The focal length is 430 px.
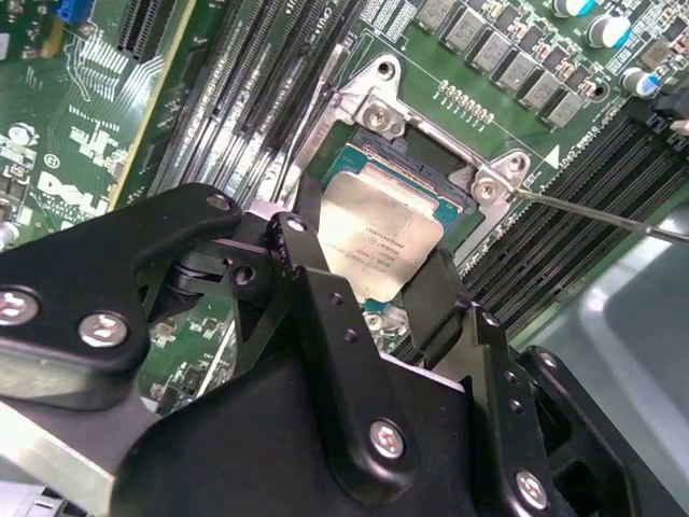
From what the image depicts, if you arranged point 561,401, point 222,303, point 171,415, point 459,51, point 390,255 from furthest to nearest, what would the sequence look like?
1. point 222,303
2. point 390,255
3. point 459,51
4. point 561,401
5. point 171,415

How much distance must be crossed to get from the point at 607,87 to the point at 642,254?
70 millimetres

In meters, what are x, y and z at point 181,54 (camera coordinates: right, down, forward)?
(-0.041, -0.052, 0.108)

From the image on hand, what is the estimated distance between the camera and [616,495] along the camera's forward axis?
8.2cm

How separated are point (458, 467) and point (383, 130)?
0.336 feet

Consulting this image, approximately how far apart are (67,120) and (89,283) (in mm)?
109

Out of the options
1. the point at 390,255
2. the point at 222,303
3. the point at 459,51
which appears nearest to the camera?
the point at 459,51

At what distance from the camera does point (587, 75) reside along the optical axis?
5.34 inches

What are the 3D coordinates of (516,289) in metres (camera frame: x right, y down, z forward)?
(0.072, 0.014, 0.177)

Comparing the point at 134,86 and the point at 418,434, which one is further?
the point at 134,86

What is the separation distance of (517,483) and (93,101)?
16.0 centimetres

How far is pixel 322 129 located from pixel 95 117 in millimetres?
78

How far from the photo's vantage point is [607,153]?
0.147 m

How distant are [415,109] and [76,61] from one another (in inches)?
4.34

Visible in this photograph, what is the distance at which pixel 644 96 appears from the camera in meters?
0.133

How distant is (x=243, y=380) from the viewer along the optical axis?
6.9 cm

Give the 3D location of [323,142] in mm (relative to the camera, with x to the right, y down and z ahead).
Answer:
(-7, -39, 147)

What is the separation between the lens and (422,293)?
146 millimetres

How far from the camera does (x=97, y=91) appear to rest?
0.457 feet

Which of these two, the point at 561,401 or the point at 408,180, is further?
the point at 408,180

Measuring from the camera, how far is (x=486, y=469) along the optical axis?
7.0 centimetres

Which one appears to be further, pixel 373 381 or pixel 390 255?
pixel 390 255

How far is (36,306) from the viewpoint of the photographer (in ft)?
0.189
